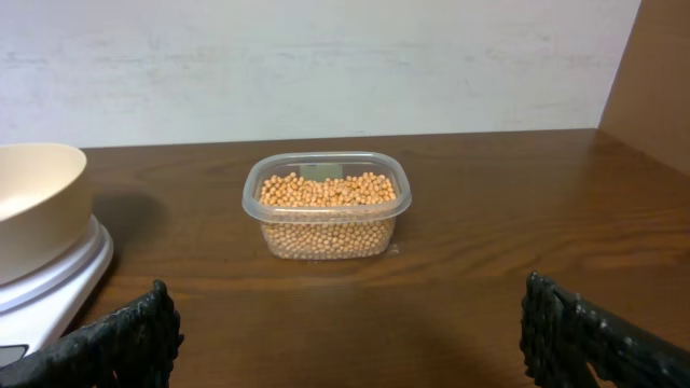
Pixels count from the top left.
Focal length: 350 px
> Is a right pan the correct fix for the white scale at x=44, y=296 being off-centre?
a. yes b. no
b
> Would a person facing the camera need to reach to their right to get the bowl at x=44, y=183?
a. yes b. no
a
